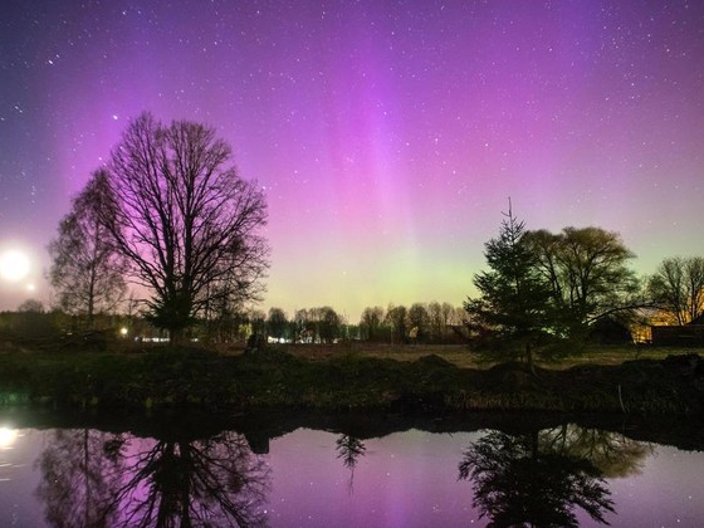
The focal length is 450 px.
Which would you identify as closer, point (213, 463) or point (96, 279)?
point (213, 463)

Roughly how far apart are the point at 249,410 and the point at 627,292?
198 feet

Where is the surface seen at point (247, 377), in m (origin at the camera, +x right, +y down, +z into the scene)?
(-5.06, 5.47, 21.56)

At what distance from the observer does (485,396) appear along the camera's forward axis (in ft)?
65.2

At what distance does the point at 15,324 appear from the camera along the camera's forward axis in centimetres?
5176

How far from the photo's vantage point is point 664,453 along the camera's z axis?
13.6m

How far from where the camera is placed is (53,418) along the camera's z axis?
16927 millimetres

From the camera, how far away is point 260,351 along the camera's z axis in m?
25.8

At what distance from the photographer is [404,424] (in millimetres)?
17014

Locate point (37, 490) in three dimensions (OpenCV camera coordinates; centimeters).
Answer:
(-665, 479, 936)

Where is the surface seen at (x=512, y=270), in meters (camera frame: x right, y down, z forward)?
(7.51, 0.33, 21.49)

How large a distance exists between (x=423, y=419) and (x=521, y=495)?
8292 mm

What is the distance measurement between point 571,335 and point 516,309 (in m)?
3.85

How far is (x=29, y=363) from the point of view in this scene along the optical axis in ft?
73.4

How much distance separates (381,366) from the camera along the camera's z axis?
22251mm

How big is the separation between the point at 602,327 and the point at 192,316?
61.6m

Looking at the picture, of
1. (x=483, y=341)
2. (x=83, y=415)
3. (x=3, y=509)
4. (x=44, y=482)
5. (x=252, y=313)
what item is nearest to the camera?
(x=3, y=509)

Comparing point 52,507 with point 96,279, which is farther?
point 96,279

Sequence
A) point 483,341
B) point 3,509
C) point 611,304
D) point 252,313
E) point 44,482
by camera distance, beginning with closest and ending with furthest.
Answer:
point 3,509 < point 44,482 < point 483,341 < point 252,313 < point 611,304

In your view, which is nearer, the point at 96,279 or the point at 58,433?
the point at 58,433

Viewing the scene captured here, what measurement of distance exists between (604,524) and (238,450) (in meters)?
9.21

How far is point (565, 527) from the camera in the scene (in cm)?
818

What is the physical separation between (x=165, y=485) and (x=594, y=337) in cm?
6924
